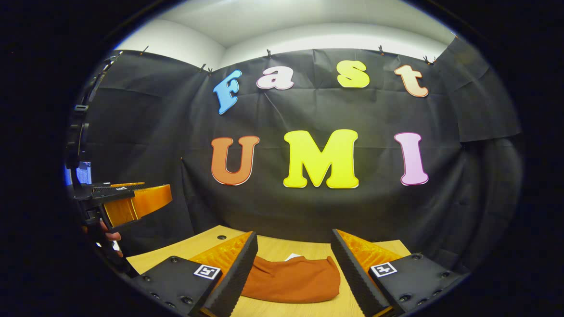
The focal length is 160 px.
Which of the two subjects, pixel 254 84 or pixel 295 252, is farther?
pixel 254 84

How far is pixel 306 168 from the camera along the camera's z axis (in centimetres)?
72.7

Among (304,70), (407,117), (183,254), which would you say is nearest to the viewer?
(183,254)

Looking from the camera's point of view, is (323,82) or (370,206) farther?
(323,82)

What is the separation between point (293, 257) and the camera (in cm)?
55.3

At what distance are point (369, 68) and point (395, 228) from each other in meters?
1.110

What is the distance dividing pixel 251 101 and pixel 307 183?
61.3 cm

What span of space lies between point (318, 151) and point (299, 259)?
0.579 meters

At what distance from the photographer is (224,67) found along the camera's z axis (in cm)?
89.1

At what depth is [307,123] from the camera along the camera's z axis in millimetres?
766

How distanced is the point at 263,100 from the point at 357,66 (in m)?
0.667

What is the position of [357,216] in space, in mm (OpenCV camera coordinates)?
(361, 315, 636)

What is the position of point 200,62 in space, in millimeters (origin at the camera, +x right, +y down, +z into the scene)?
(-668, -873, 877)

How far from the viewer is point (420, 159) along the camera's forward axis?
0.565 m

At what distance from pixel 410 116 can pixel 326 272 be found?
96.8cm

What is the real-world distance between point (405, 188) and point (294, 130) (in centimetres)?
66.9

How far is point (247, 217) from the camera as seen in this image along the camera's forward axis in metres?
0.813

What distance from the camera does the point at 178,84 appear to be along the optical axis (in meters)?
0.820

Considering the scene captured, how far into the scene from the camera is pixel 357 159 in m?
0.667

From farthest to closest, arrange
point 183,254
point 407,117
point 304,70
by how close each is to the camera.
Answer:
point 304,70 → point 407,117 → point 183,254

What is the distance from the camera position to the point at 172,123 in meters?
0.826

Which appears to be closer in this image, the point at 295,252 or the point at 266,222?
the point at 295,252

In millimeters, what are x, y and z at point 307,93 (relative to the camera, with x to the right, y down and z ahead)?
(139, -423, 800)
